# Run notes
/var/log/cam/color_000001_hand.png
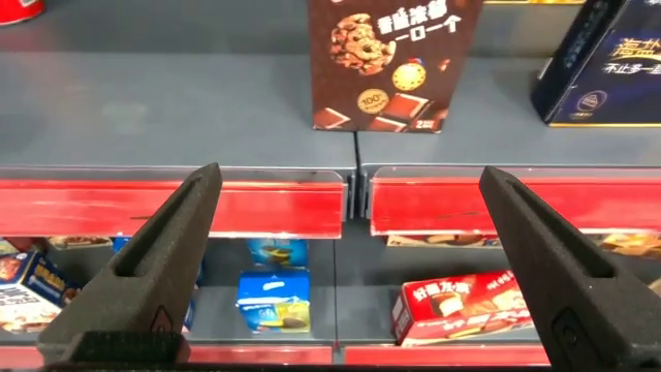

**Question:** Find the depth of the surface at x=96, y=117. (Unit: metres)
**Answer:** ~0.250 meters

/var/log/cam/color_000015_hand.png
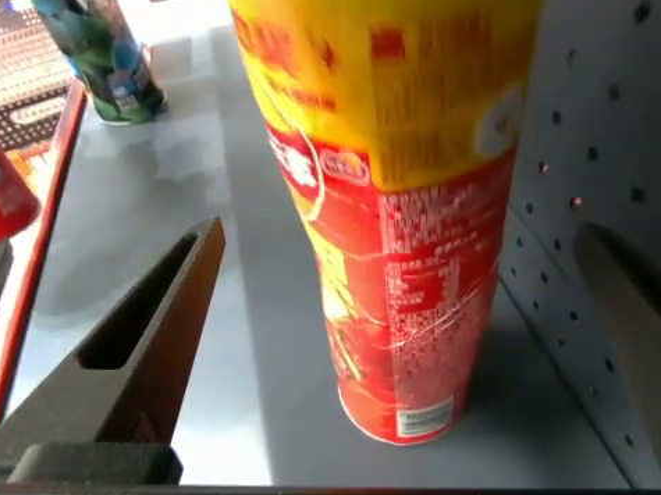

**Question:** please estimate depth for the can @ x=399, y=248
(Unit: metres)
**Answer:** ~0.110 meters

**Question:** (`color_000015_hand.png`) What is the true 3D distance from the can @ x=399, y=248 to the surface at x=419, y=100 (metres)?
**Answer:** ~0.040 meters

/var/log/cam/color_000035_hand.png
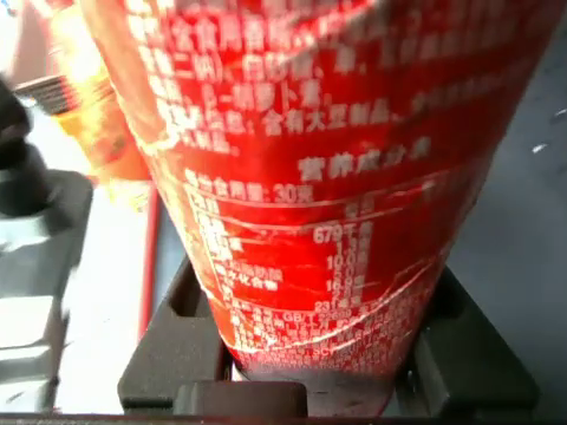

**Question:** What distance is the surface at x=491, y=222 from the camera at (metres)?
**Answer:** ~0.286 meters

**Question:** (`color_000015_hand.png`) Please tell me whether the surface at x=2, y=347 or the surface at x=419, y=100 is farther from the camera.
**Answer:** The surface at x=2, y=347

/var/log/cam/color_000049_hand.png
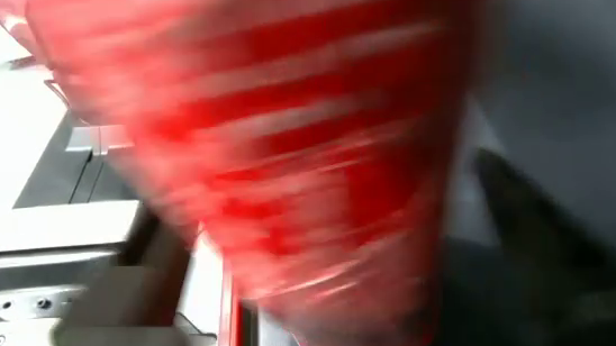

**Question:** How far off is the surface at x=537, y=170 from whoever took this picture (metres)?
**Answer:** ~0.200 meters

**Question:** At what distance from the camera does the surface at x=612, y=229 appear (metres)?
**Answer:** ~0.174 meters

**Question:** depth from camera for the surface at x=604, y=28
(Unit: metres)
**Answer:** ~0.261 meters

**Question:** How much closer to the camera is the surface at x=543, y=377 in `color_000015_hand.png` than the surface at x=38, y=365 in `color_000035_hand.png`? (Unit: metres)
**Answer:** 0.110 meters

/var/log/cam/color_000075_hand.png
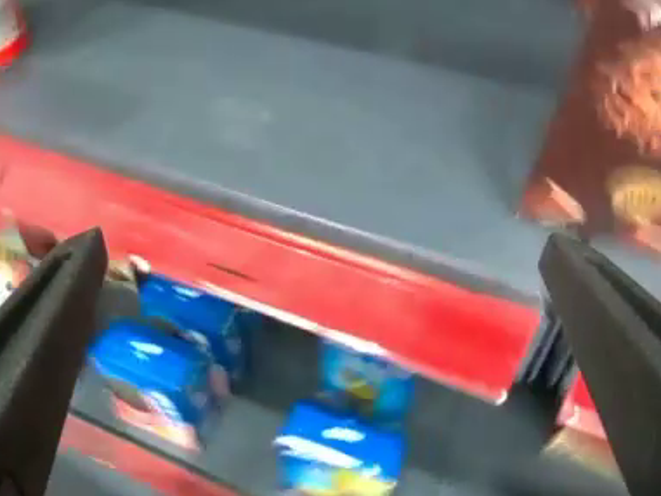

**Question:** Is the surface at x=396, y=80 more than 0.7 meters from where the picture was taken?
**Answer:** No

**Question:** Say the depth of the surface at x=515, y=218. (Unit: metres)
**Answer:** ~0.249 meters

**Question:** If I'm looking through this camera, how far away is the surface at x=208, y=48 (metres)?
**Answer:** ~0.340 meters

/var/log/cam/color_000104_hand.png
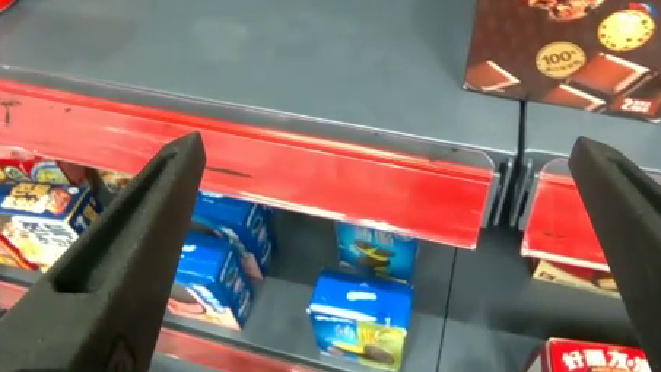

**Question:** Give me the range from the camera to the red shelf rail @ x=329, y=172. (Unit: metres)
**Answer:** ~0.231 meters

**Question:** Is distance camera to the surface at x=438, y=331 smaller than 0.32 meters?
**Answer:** No

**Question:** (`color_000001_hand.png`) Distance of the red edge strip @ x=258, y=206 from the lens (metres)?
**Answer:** ~0.223 meters

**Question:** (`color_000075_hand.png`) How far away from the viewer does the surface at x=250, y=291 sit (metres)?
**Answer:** ~0.260 meters

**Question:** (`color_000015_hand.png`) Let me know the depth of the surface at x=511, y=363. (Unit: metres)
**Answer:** ~0.250 meters

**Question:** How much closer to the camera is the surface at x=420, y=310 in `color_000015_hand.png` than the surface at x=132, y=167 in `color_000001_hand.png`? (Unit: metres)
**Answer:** 0.090 meters

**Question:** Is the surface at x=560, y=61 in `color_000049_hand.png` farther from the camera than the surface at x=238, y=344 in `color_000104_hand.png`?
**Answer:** No

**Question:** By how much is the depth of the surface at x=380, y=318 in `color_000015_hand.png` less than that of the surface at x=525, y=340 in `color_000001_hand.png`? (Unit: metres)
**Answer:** 0.410 meters

